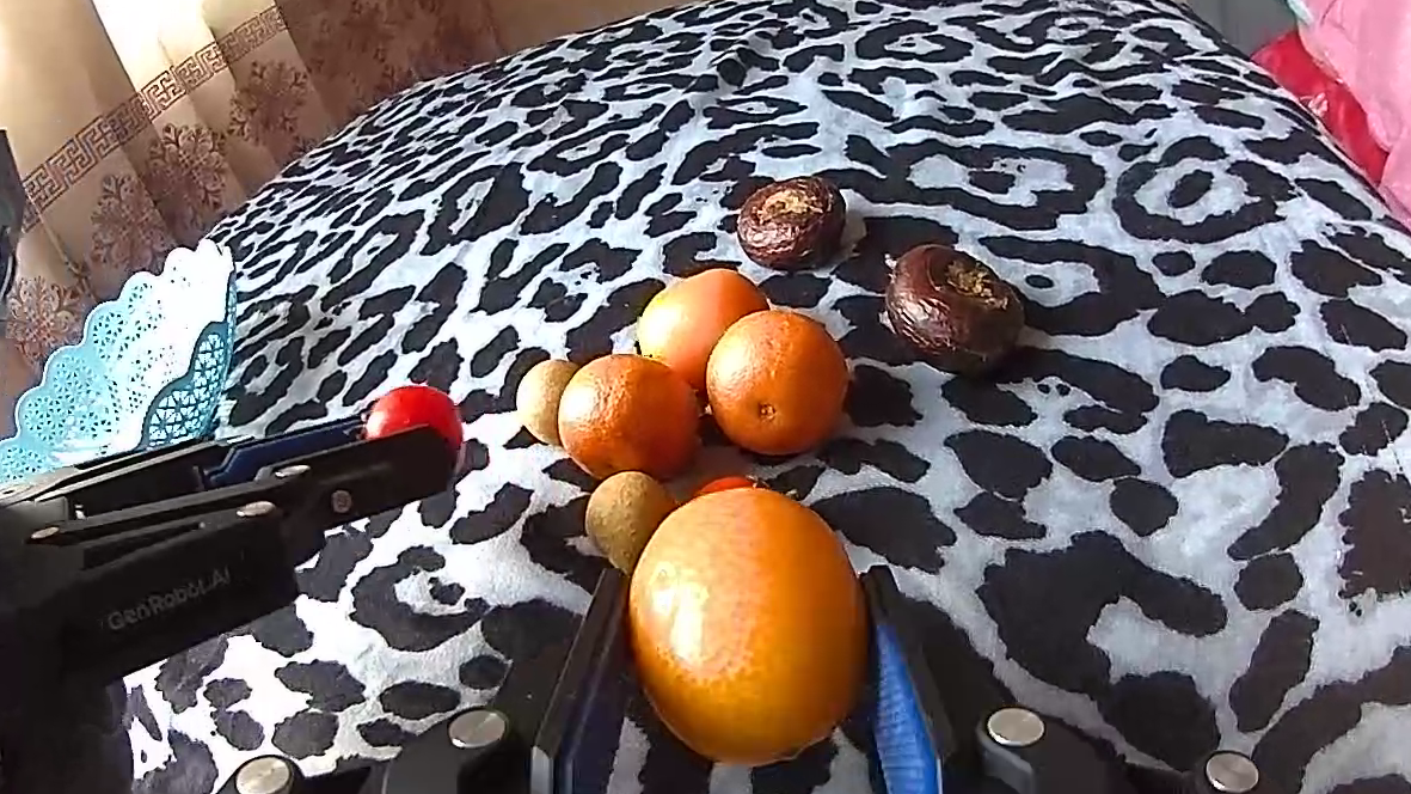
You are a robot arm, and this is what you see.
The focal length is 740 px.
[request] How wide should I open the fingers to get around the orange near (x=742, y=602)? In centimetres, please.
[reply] 3.4
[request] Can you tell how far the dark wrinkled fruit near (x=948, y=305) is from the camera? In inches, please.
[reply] 7.9
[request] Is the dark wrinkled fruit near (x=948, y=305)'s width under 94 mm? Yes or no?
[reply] Yes
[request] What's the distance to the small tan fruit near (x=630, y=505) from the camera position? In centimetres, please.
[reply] 18.8
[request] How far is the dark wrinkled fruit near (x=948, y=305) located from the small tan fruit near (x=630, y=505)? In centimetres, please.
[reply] 10.3
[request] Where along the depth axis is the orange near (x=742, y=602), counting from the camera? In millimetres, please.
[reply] 99
